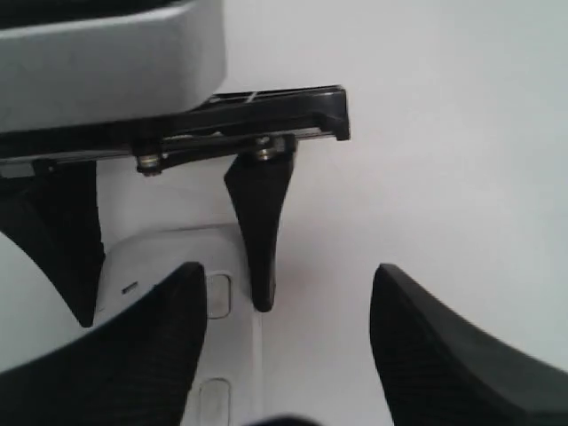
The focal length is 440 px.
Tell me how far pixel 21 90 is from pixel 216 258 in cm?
12.2

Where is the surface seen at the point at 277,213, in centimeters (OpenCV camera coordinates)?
(-0.2, 0.7, 16.5)

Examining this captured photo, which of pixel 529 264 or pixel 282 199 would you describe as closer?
pixel 282 199

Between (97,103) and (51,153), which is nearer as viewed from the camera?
(97,103)

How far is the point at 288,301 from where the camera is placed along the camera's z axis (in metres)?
0.217

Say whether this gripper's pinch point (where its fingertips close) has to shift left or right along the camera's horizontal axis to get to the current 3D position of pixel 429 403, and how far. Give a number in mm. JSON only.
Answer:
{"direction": "right", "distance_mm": 24}

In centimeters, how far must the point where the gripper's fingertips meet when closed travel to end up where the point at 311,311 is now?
9.7

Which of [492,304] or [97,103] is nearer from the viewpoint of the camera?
[97,103]

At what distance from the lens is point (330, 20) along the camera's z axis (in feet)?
0.943

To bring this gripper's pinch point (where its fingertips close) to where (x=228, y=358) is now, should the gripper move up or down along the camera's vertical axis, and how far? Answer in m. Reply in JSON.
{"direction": "down", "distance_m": 0.034}

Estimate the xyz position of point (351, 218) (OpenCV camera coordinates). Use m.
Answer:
(0.036, 0.013, 0.231)

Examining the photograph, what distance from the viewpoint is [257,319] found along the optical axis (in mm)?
194

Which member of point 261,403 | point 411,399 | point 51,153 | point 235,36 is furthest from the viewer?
point 235,36

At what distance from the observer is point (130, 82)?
0.305ft

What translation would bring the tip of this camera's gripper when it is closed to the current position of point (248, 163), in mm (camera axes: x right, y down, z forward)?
(-14, -45, 40)

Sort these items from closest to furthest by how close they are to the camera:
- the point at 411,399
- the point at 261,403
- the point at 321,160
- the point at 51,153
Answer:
the point at 411,399 < the point at 51,153 < the point at 261,403 < the point at 321,160

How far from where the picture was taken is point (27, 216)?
0.163 meters

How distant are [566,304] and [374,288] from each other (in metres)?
0.140

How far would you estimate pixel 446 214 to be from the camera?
226mm

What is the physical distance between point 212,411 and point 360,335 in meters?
0.075

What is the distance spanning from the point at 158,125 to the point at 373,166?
13.4 cm

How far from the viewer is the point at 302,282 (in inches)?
8.64

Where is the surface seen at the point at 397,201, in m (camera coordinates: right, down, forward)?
(0.061, 0.004, 0.232)

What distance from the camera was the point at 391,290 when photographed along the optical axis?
10.0 centimetres

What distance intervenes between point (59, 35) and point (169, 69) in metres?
0.021

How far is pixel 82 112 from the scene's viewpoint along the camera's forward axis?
9.5 cm

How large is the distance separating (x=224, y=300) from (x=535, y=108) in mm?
198
